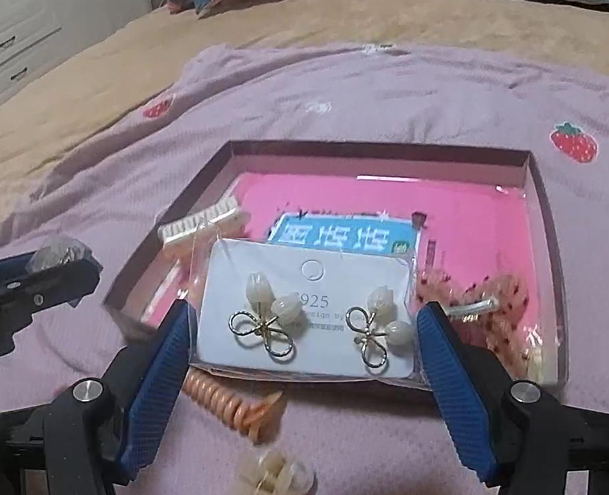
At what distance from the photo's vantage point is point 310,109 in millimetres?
503

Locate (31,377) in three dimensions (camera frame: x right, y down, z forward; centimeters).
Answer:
(-22.3, 11.4, 27.6)

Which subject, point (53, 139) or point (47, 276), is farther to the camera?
point (53, 139)

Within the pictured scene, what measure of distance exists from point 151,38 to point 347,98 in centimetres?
94.5

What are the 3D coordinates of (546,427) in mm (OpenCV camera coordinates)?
(45, 35, 64)

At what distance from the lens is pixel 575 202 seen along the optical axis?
0.311m

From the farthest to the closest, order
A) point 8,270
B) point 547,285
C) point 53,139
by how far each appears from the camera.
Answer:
point 53,139, point 547,285, point 8,270

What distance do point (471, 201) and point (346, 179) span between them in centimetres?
12.2

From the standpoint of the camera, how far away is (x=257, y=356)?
0.372 feet

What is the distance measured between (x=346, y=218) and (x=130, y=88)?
67.0cm

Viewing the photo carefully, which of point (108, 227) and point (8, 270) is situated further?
point (108, 227)

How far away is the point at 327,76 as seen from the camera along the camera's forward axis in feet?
1.863

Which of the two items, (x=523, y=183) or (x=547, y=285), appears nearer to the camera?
(x=547, y=285)

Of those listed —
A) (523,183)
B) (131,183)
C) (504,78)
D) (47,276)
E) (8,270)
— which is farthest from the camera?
(504,78)

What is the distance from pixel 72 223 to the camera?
1.400 feet

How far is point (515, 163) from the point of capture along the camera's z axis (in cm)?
33.5

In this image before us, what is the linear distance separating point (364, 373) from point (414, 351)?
1.6 cm

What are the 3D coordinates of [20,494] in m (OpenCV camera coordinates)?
(-0.056, 0.052, 0.057)

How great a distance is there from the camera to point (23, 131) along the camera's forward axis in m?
0.759

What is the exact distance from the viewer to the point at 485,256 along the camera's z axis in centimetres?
29.6

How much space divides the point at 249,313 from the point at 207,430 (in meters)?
0.156

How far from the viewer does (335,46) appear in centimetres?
64.0

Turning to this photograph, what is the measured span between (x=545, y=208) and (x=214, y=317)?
267 millimetres
